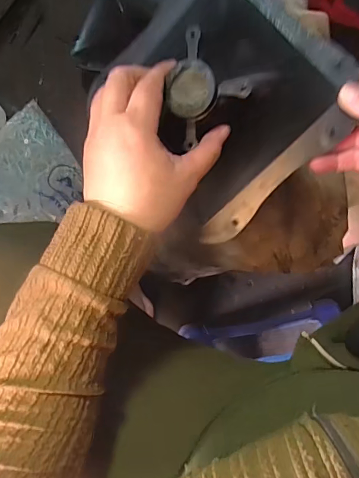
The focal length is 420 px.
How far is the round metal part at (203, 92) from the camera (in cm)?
28.8
